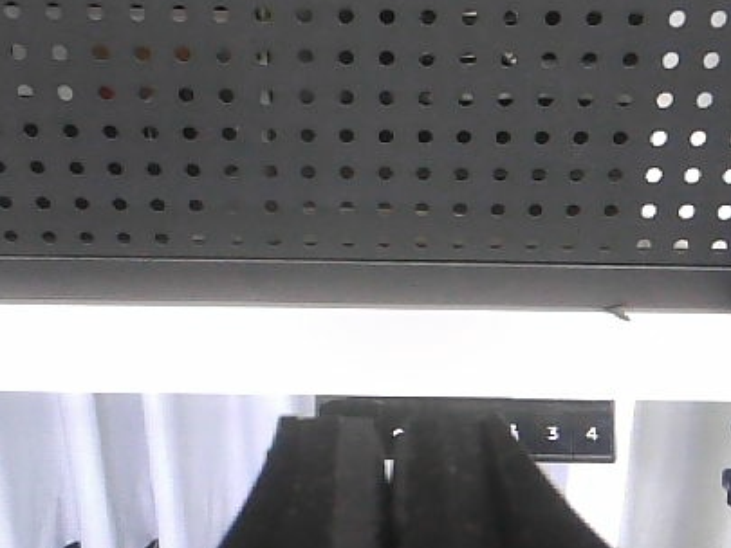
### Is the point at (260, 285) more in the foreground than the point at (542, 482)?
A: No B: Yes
A: No

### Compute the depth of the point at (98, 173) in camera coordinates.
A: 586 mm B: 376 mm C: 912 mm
B: 376 mm

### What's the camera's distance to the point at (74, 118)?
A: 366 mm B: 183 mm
A: 366 mm

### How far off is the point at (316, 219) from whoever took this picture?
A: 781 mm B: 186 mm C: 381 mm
C: 381 mm

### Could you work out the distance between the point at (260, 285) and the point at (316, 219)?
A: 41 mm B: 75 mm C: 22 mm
A: 41 mm

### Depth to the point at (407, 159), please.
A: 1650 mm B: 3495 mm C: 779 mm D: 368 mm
D: 368 mm

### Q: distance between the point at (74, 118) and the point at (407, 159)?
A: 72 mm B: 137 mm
B: 137 mm

